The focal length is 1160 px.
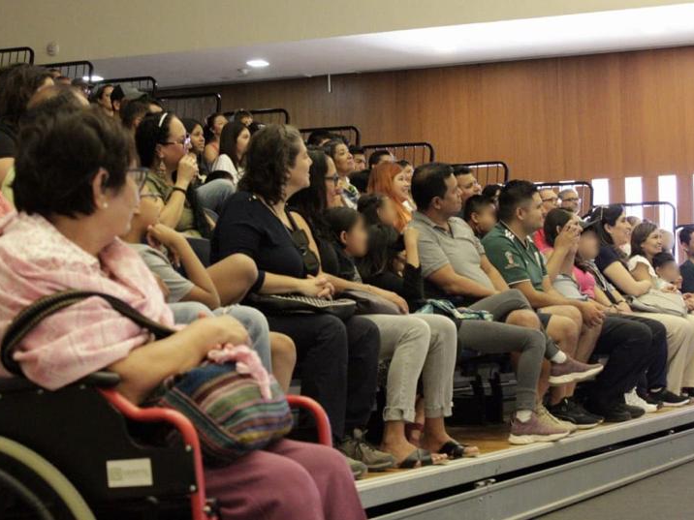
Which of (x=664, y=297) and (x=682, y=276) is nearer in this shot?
(x=664, y=297)

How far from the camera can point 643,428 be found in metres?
5.46

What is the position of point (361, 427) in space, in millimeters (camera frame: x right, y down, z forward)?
(46, 552, 3818)

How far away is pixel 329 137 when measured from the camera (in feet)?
24.7

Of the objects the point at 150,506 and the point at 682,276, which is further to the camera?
the point at 682,276

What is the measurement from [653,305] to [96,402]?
5509 mm

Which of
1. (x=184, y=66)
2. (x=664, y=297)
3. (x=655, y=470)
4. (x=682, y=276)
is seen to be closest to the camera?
(x=655, y=470)

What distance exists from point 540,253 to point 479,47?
7291 millimetres

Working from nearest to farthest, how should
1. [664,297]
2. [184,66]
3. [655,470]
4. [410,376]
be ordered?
[410,376] → [655,470] → [664,297] → [184,66]

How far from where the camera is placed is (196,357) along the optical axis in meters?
2.03

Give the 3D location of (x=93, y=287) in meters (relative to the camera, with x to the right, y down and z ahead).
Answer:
(-0.44, 0.05, 1.99)

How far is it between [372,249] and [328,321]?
3.94ft

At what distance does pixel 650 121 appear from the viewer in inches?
517

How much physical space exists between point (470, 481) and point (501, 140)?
10168 mm

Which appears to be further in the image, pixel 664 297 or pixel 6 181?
pixel 664 297

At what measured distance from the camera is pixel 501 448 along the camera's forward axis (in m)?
4.46

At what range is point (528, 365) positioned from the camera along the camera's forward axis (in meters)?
4.77

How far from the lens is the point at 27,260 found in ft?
6.41

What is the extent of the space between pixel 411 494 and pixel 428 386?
768 millimetres

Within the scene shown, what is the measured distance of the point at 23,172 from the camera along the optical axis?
2029 millimetres

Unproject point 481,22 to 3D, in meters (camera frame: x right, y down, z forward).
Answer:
(1.36, -2.40, 11.74)

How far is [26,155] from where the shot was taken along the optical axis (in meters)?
2.03

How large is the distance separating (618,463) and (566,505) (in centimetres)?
67
